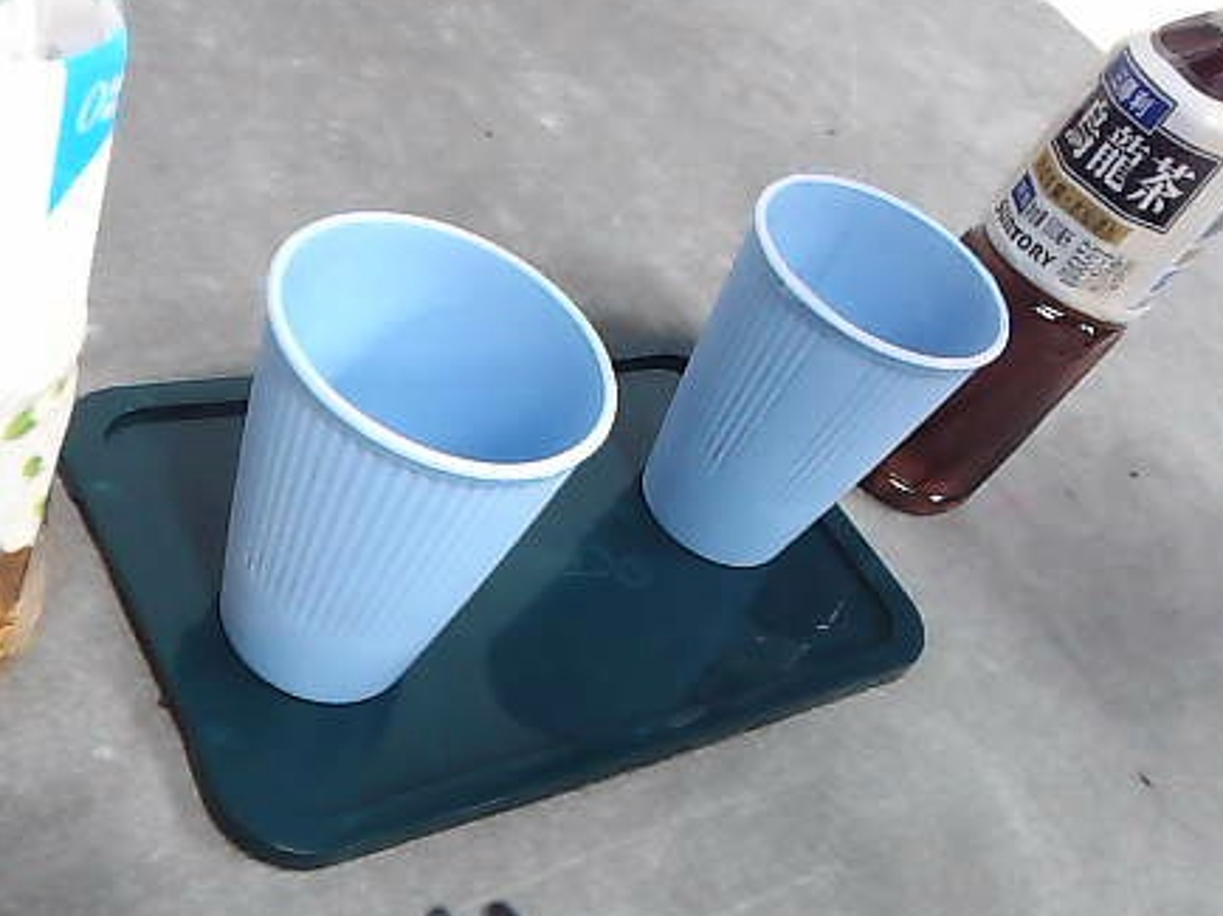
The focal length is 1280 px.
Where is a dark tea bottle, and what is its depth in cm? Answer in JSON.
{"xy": [1131, 184], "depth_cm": 38.7}
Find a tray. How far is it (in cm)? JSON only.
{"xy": [610, 652], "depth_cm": 40.0}
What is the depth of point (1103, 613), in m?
0.515
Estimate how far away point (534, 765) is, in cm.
36.2
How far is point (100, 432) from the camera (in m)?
0.370
